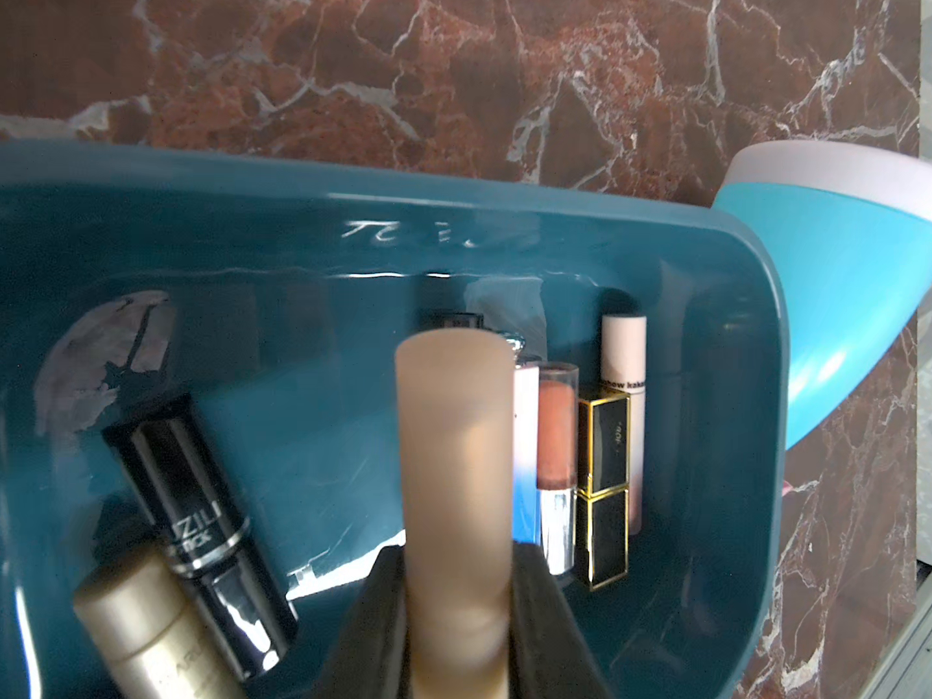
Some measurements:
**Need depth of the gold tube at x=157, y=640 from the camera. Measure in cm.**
Around 11.1 centimetres.

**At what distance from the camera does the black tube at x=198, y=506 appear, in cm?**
Around 11.2 centimetres.

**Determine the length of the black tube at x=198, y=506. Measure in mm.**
Around 78 millimetres.

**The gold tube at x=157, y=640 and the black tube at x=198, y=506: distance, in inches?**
Around 1.3 inches.

